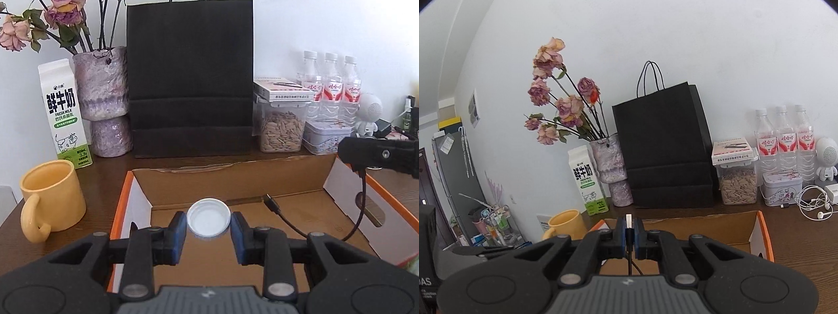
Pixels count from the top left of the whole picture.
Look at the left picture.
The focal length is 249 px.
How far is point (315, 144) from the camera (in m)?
0.519
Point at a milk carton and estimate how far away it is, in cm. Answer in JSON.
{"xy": [62, 111], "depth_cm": 42.7}
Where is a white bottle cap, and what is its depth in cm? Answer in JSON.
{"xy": [208, 217], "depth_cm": 13.8}
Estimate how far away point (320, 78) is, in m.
0.545
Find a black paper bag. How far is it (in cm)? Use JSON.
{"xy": [191, 74], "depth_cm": 46.8}
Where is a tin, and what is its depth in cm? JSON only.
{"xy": [327, 136], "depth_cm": 50.7}
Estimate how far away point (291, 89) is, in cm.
45.0
